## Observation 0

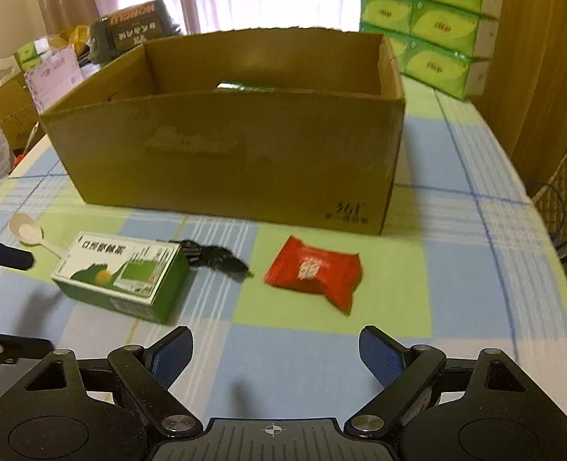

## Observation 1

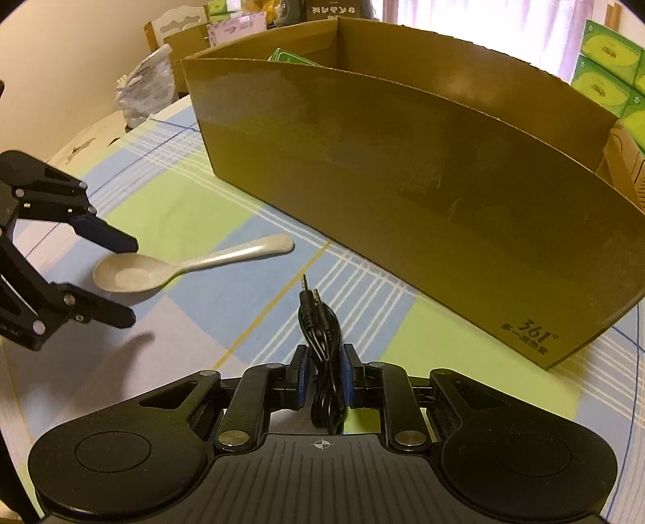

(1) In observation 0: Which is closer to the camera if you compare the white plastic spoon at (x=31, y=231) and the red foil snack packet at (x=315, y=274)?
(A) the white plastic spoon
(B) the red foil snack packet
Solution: (B)
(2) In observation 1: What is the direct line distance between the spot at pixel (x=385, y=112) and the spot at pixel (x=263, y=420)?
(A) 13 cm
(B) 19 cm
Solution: (A)
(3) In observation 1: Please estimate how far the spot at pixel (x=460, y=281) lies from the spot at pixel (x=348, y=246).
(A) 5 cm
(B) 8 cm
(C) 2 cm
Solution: (B)
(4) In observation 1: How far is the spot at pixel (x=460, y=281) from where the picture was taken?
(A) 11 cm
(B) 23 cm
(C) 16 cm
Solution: (C)
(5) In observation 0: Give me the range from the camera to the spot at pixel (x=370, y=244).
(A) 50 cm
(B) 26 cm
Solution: (B)
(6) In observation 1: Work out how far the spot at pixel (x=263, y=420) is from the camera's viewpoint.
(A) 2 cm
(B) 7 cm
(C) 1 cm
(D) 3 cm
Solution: (B)
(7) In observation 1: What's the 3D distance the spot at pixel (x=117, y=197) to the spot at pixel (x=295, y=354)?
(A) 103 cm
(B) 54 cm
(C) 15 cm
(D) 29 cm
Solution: (D)
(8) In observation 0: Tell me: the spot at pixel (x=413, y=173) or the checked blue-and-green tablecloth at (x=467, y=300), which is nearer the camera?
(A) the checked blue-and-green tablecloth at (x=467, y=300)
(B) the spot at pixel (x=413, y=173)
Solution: (A)
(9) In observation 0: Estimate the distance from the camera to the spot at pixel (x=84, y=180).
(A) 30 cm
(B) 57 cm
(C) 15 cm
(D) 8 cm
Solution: (A)
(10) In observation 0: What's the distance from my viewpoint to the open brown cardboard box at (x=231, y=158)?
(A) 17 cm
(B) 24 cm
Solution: (B)
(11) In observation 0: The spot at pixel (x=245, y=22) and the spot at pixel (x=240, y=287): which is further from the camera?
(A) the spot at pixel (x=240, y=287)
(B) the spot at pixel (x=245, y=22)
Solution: (B)
